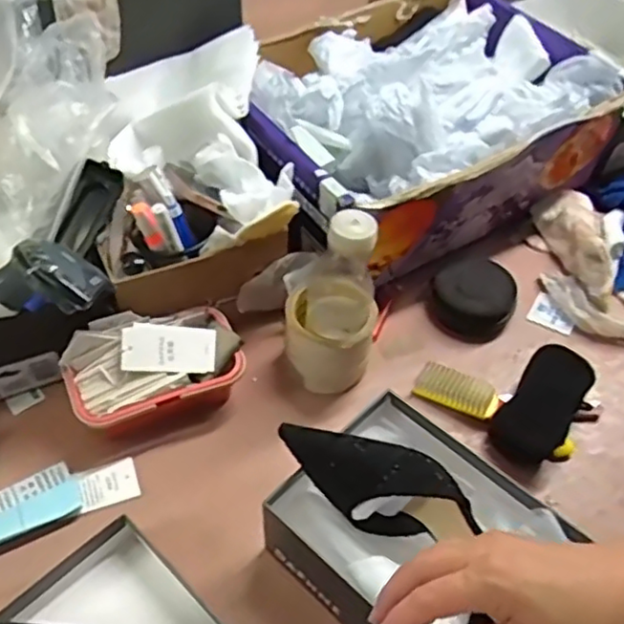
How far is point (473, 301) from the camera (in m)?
0.707
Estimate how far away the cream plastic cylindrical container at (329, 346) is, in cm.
67.4
